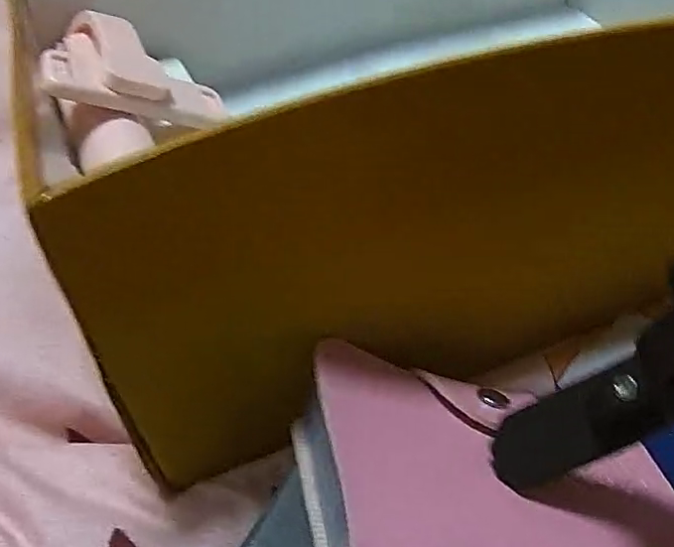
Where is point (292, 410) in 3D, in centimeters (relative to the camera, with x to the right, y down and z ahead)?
(-1.2, 3.6, 19.6)

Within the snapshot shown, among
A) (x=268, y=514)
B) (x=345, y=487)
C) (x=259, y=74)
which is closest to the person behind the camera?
(x=345, y=487)

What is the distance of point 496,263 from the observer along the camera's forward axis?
19.2cm

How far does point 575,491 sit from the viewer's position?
15.7 centimetres

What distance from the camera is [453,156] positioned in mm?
163

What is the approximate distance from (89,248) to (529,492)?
0.347ft

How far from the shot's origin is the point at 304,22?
355 mm

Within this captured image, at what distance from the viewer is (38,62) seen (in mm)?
242

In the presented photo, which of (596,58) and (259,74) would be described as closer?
(596,58)

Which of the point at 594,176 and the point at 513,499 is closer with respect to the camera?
the point at 513,499

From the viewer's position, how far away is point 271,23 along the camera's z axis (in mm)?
348

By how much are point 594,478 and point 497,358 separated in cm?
6.2

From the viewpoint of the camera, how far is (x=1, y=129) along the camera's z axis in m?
0.324

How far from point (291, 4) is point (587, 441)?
0.893ft

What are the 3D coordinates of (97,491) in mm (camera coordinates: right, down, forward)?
(-70, 61, 199)

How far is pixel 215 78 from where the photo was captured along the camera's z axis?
0.353m

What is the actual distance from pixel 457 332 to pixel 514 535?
7.2 cm

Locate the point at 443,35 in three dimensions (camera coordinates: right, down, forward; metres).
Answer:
(0.055, -0.132, 0.389)

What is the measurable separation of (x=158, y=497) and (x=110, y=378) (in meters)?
0.053

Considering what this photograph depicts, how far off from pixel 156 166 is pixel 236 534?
0.335 feet

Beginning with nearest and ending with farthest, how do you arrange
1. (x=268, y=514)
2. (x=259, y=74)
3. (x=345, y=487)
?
(x=345, y=487) < (x=268, y=514) < (x=259, y=74)

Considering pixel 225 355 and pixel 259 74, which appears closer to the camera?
pixel 225 355

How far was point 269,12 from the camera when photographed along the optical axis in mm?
343
